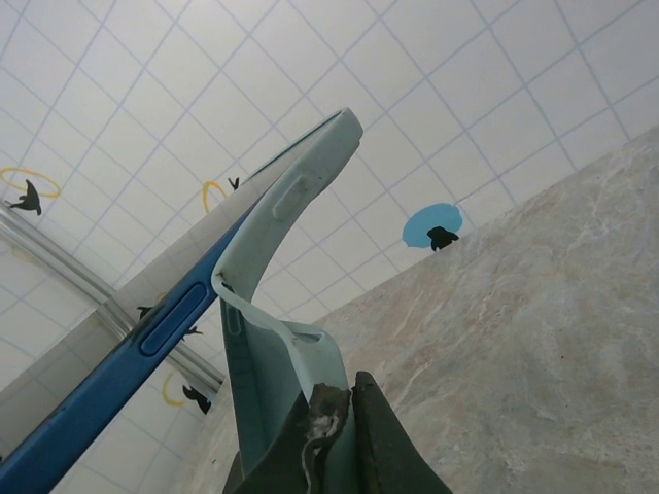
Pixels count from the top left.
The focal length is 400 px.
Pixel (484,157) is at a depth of 20 in.
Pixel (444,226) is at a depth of 22 in.
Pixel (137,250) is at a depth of 28 in.
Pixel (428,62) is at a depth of 18 in.
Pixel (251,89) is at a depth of 20 in.
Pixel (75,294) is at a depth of 29 in.
